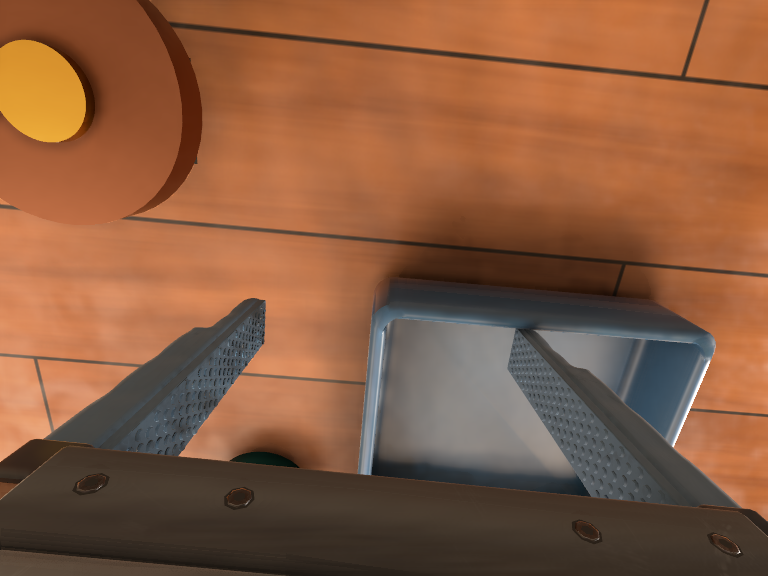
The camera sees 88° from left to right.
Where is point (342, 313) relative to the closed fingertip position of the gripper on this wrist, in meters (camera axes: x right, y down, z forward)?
(-0.029, -0.008, 0.045)

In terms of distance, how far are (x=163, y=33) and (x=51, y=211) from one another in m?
0.087

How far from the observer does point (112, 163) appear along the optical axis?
0.522 feet

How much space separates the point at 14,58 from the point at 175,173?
0.203ft

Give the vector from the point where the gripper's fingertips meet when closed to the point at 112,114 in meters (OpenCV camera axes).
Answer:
(-0.108, -0.092, -0.054)

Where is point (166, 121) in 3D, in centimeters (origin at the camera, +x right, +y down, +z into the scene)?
(-8.5, -6.5, 15.4)

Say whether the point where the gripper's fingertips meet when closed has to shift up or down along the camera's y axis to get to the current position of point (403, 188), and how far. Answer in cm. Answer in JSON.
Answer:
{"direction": "up", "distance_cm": 8.1}

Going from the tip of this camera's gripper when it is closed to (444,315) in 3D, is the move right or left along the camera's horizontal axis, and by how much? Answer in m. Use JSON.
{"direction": "right", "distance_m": 0.027}

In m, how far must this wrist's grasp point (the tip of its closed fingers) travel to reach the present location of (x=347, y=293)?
0.052

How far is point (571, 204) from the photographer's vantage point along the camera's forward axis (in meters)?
0.228

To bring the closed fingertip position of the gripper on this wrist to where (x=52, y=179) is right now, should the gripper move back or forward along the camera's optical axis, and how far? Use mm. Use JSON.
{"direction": "back", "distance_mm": 46}

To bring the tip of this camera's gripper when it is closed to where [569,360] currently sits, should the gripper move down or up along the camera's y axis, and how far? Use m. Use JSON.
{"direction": "down", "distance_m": 0.022}

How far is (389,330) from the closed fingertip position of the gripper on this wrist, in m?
0.039

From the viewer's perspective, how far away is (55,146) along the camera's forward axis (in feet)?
0.515

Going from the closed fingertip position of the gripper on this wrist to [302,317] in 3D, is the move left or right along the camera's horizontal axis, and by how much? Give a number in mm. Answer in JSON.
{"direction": "left", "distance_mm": 55}

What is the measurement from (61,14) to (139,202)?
0.068 meters

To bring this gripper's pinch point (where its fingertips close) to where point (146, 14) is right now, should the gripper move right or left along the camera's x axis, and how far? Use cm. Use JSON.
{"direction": "left", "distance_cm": 8.8}

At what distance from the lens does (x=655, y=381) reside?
23.6 centimetres

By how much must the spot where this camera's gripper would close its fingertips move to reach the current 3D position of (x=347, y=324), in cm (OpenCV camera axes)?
(-2.6, -0.1, 4.7)

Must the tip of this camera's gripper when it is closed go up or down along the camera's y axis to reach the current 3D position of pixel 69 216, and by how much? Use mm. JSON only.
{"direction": "up", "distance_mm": 55}
